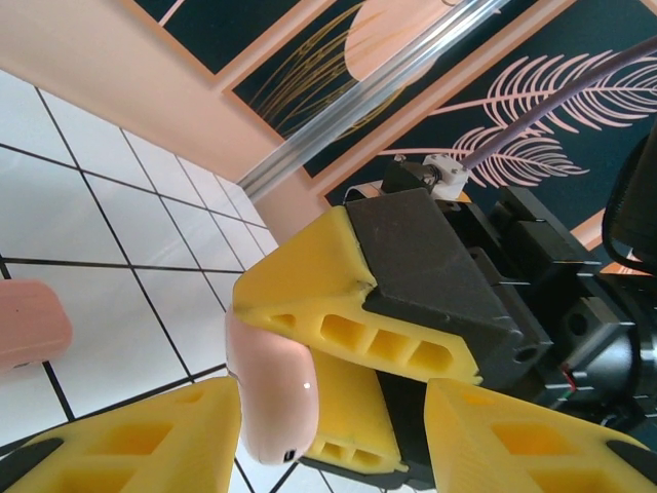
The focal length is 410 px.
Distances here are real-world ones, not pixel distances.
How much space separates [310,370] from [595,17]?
0.84 m

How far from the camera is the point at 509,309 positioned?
4.15 inches

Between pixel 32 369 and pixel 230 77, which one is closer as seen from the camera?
pixel 32 369

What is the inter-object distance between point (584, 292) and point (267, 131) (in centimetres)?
65.5

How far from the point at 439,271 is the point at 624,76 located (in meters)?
0.77

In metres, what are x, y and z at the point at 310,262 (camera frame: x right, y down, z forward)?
(-0.004, 0.003, 0.104)

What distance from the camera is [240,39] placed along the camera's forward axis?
1.644 ft

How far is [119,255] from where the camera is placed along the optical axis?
12.44 inches

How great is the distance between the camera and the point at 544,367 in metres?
0.11

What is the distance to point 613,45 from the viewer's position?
2.179 ft

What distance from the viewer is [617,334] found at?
0.11m

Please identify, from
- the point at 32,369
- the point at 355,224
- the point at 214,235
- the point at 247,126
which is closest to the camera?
the point at 355,224

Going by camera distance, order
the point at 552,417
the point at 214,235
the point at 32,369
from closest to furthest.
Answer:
1. the point at 552,417
2. the point at 32,369
3. the point at 214,235

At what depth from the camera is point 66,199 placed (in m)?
0.30

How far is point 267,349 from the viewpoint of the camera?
0.336 ft

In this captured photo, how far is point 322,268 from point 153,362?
221 millimetres

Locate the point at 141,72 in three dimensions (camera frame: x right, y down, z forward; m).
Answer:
(-0.210, -0.200, 0.456)

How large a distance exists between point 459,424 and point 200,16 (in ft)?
1.62

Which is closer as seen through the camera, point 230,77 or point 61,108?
point 61,108

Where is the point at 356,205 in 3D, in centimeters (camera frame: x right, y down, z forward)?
(0.9, -1.2, 11.6)

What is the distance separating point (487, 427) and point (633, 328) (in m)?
0.10

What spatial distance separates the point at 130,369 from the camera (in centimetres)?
25.4

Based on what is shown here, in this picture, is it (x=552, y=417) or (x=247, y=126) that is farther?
(x=247, y=126)
